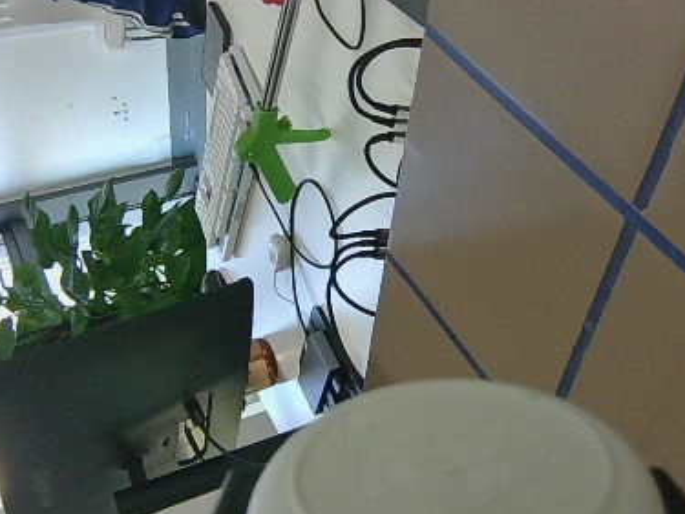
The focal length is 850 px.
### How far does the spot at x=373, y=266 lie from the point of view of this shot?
94cm

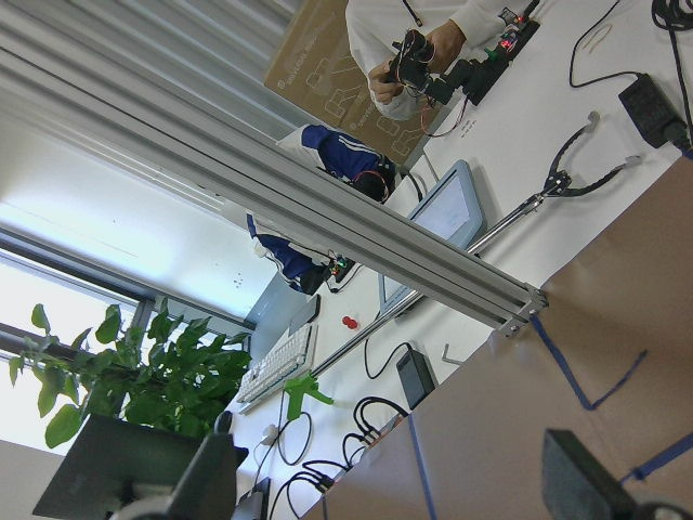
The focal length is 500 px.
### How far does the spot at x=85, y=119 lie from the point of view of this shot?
42cm

